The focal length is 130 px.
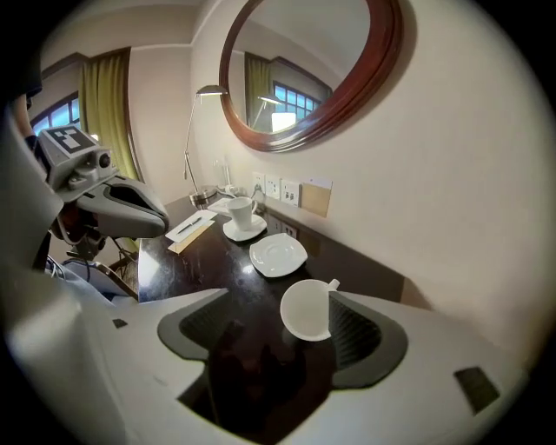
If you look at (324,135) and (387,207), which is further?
(324,135)

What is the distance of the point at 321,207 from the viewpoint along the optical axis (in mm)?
398

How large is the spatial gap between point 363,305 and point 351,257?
0.314m

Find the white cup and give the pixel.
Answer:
(308,310)

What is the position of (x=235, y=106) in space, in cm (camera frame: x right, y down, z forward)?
(-20.8, -55.4, 47.1)

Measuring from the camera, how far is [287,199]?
49.0 centimetres

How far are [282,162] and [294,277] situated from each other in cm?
37.6

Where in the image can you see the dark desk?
(195,262)

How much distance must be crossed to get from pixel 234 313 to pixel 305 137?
1.490ft

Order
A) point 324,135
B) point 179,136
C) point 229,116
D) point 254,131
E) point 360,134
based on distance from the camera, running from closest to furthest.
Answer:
point 360,134 → point 324,135 → point 254,131 → point 229,116 → point 179,136

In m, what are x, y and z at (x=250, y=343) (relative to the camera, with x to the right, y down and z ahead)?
(-0.052, 0.208, 0.178)

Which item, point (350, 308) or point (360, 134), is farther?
point (360, 134)

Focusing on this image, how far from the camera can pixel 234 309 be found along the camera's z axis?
0.230 metres

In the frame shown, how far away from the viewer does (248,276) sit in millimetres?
296

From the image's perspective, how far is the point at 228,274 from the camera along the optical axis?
30.2 cm

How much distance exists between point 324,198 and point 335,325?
0.352m

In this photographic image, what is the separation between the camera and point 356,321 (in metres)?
0.057

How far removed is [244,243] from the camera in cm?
39.0

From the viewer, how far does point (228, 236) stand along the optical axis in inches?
16.03
